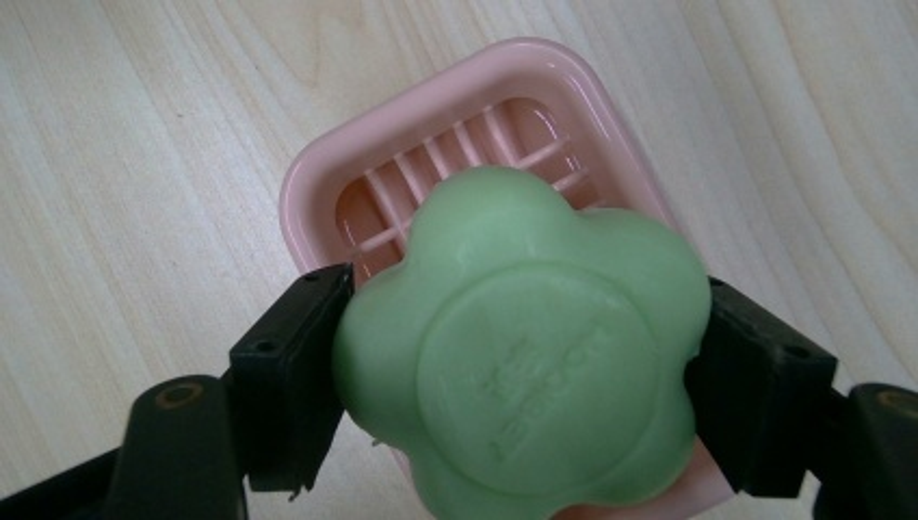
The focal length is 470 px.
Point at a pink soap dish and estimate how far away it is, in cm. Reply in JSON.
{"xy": [514, 111], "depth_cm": 11.8}
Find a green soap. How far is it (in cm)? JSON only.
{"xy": [518, 341], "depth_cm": 6.9}
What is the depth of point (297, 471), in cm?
7.0
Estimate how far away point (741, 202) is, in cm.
14.0
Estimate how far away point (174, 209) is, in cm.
14.9
